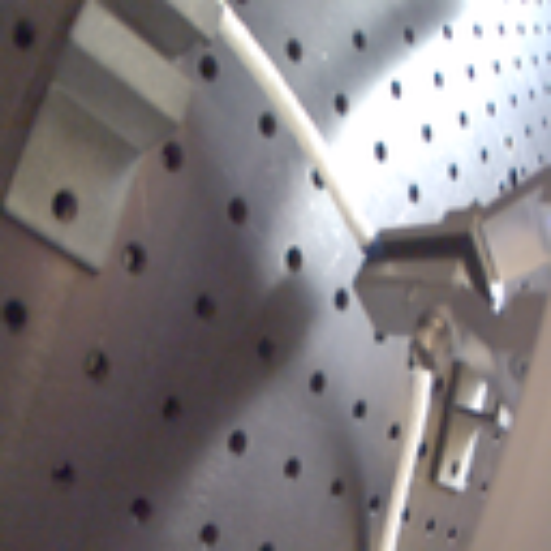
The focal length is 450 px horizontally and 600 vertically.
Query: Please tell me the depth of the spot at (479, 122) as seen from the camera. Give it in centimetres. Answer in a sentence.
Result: The spot at (479, 122) sits about 22.9 cm away.
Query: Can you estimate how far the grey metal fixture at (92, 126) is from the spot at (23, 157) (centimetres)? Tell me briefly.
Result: Close to 1.9 cm.
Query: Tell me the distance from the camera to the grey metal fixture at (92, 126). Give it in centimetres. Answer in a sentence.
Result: Its depth is about 10.8 cm.
